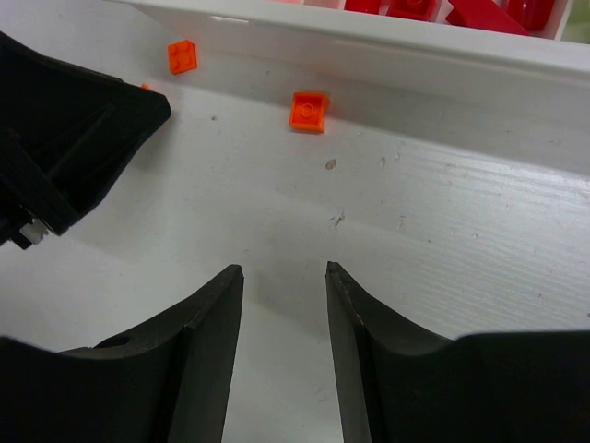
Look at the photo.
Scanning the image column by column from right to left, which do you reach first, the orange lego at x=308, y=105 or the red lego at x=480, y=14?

the red lego

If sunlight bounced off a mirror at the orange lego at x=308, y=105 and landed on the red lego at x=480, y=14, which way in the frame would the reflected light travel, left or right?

right

